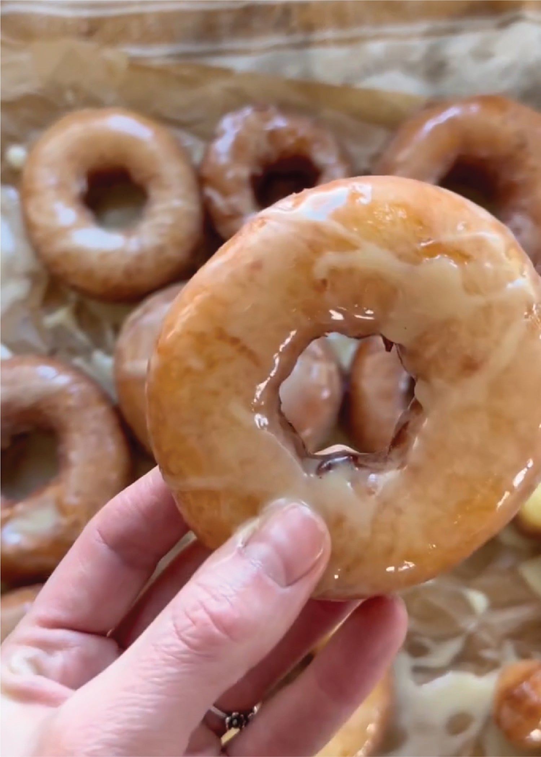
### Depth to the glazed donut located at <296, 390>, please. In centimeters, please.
43.3 cm

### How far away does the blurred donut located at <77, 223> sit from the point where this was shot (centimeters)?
45.7 cm

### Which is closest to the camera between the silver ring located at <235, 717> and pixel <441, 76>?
the silver ring located at <235, 717>

